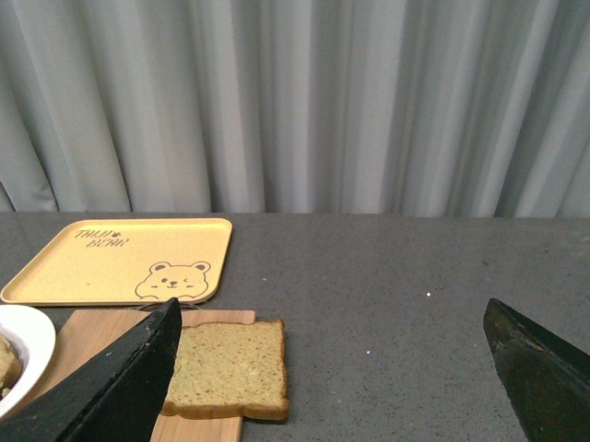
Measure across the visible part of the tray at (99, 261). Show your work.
Actual size ≈ 30.8 cm
Edges: (29, 264), (223, 260)
Size in the image = √((223 - 29)² + (264 - 260)²) = 194 px
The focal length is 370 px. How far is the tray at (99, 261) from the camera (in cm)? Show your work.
Depth = focal length · actual size / size in the image = 370 · 30.8 / 194 = 58.7 cm
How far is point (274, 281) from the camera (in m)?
0.553
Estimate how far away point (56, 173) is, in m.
0.715
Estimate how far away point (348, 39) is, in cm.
61.8
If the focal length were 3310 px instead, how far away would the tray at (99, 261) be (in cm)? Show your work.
Depth = focal length · actual size / size in the image = 3310 · 30.8 / 194 = 525.5 cm
